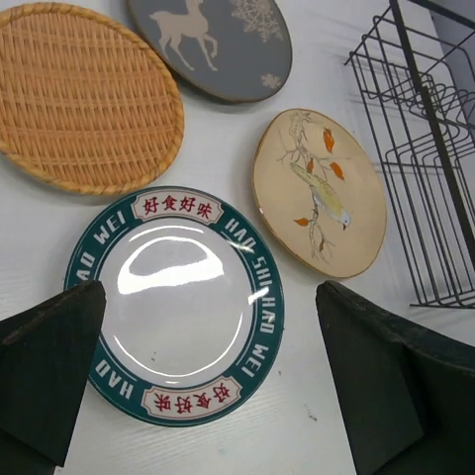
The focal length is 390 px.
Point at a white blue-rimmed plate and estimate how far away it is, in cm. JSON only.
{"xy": [188, 345], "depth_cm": 33.5}
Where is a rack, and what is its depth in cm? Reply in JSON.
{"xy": [447, 157], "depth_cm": 42.5}
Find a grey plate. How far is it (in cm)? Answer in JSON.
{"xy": [228, 47], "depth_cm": 44.0}
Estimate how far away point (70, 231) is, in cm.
30.9
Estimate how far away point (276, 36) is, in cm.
47.7
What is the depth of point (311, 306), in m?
0.42
